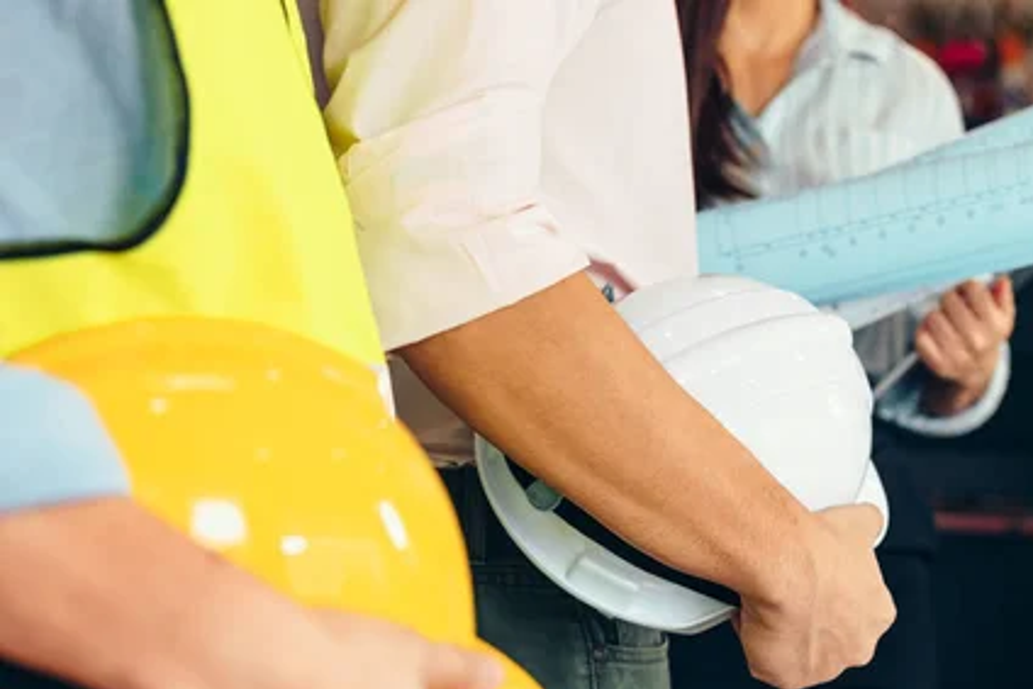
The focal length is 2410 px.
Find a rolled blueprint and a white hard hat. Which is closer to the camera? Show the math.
Rolled blueprint: pixel (1022, 191), depth ≈ 158.3 cm
White hard hat: pixel (736, 385), depth ≈ 139.0 cm
Depths: 139.0 < 158.3
Closer to the camera: white hard hat
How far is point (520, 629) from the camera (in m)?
1.533
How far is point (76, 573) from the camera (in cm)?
98.4
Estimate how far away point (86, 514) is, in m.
0.988
